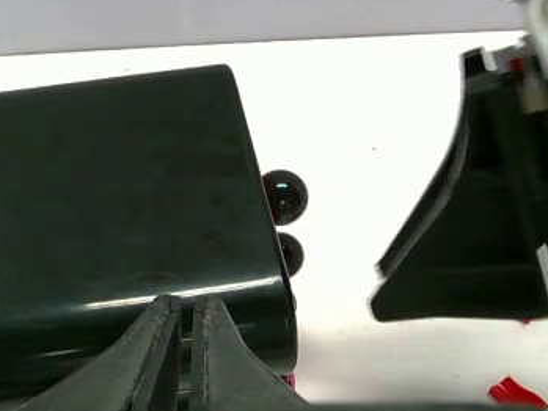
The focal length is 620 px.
Of the point at (32, 261) and the point at (19, 112), the camera is closer to the point at (32, 261).
Of the point at (357, 204) and the point at (8, 385), the camera is closer to the point at (8, 385).
Of the point at (74, 344) and the point at (306, 33), the camera is closer to the point at (74, 344).
The point at (22, 341) appears at a camera distance of 245 mm.
A string stretched from the point at (22, 341) to the point at (74, 344) would measure 22 mm.
